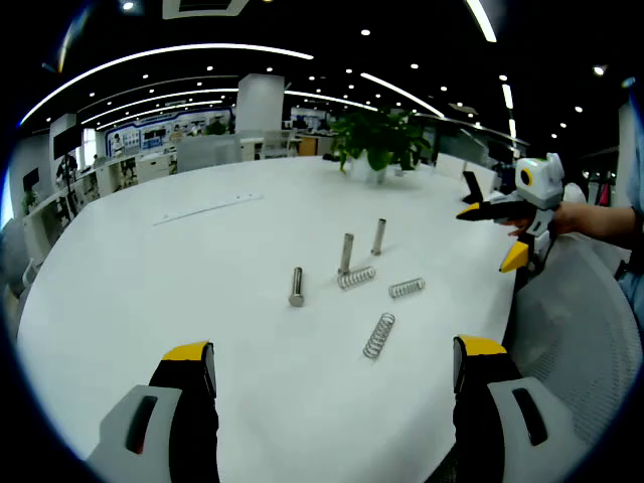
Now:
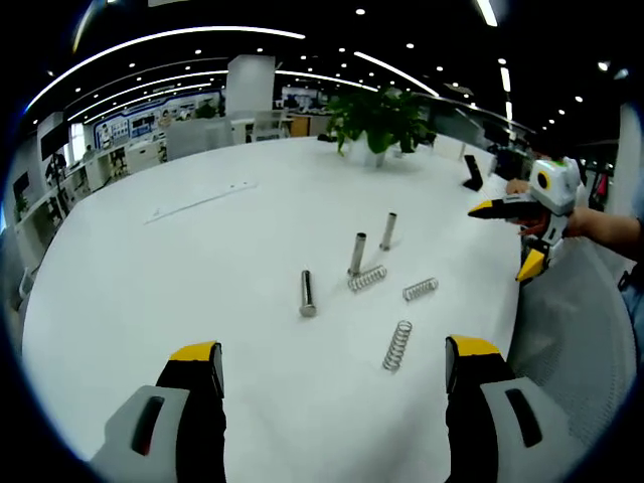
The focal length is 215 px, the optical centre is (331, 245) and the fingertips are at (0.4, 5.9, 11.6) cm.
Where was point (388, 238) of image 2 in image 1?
[379, 244]
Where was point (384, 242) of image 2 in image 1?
[375, 247]
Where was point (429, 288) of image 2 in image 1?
[416, 287]
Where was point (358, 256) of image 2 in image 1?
[347, 255]
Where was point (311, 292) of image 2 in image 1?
[301, 286]
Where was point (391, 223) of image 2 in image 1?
[381, 229]
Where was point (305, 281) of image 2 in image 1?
[297, 276]
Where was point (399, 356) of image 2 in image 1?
[381, 345]
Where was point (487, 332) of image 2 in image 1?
[475, 329]
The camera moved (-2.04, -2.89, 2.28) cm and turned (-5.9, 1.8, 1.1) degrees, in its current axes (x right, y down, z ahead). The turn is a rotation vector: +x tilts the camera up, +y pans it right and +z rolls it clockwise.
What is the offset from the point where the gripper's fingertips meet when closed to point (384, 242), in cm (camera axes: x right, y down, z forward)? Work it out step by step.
Match in image 1: (375, 247)
Lens distortion: small
With the camera's turn undone = (375, 247) rotated by (5.9, -1.8, -1.1) degrees = (368, 224)
Parallax in y = 224 - 242 = -18 px
Pixels from centre = 224 - 245 = -21 px
Depth = (focal length * move down - pixels from centre * move ahead) / parallax = (215 * (-2.89) - (-21) * 2.28) / (-18) = (-621.35 - (-47.88)) / (-18) = -573.47 / (-18) = 31.9 cm
Right of the camera ≈ 8.1 cm
Down from the camera ≈ -0.5 cm
Offset = (right, down, depth) - fingertips = (8.1, -0.5, 31.9) - (0.4, 5.9, 11.6) = (7.7, -6.4, 20.3) cm
Would closing now pinch that exact spot? no
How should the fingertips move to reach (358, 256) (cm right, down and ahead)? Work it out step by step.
Match in image 1: (347, 255)
Lens distortion: small
With the camera's turn undone = (347, 255) rotated by (5.9, -1.8, -1.1) degrees = (340, 233)
Parallax in y = 233 - 256 = -23 px
Pixels from centre = 233 - 245 = -12 px
Depth = (focal length * move down - pixels from centre * move ahead) / parallax = (215 * (-2.89) - (-12) * 2.28) / (-23) = (-621.35 - (-27.36)) / (-23) = -593.99 / (-23) = 25.8 cm
Right of the camera = (x - centre x) * depth / focal length = (358 - 331) * 25.8 / 215 = 3.2 cm
Down from the camera = (y - centre y) * depth / focal length = (256 - 245) * 25.8 / 215 = 1.3 cm
Offset = (right, down, depth) - fingertips = (3.2, 1.3, 25.8) - (0.4, 5.9, 11.6) = (2.8, -4.6, 14.2) cm
Would closing now pinch that exact spot? no
